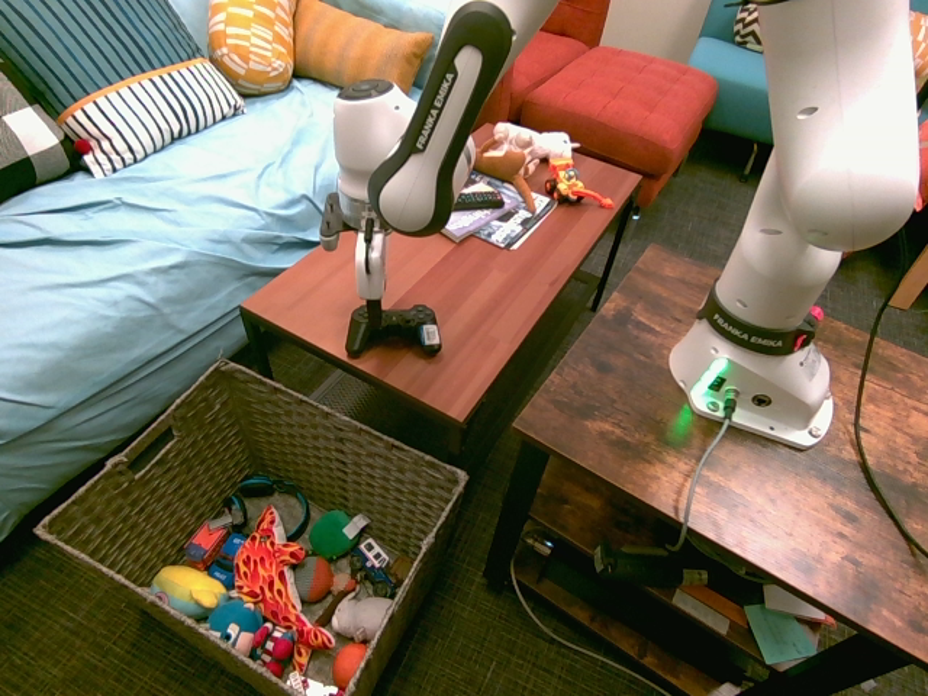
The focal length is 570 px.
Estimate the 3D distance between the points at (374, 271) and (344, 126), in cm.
18.1
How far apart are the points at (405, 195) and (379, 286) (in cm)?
17.6
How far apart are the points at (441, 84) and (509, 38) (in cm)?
7.6
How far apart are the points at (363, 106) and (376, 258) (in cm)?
18.4
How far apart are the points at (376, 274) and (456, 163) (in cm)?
21.2
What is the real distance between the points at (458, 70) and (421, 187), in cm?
12.3
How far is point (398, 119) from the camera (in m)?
0.680
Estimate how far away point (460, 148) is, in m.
0.593
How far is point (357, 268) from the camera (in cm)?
75.1
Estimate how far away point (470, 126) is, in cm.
57.9
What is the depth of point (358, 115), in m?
0.666
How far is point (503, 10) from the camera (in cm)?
52.7
